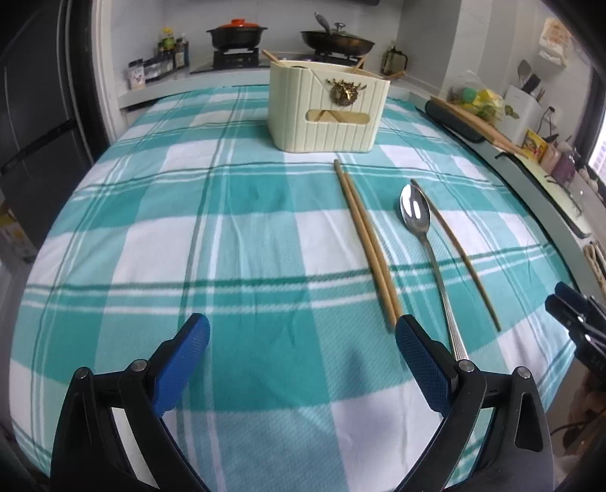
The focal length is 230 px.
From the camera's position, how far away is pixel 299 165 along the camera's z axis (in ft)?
0.934

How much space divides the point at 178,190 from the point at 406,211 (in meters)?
0.255

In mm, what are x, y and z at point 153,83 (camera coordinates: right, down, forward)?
(-488, -555, 511)

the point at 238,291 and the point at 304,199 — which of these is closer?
the point at 238,291

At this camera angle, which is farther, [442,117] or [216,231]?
[442,117]

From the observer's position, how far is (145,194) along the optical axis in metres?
0.229

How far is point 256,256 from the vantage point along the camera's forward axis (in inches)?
7.47

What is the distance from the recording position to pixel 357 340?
0.496 feet

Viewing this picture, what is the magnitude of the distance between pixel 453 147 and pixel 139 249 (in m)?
0.627

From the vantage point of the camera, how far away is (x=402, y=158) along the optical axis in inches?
13.44

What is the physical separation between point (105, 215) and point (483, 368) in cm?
41.7

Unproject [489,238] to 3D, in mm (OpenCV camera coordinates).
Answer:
(255, -17, 241)

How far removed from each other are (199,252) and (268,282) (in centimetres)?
6.6

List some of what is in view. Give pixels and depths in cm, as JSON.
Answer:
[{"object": "cream utensil box", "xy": [328, 110], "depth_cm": 26.6}, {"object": "steel spoon", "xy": [424, 242], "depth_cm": 21.8}, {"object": "single chopstick", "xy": [463, 253], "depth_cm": 21.6}, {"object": "checked tablecloth", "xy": [246, 227], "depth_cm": 20.9}]

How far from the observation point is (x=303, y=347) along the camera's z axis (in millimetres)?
146

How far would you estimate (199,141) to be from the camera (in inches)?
12.47

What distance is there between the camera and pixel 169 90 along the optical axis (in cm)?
50.9

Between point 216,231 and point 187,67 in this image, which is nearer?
point 216,231
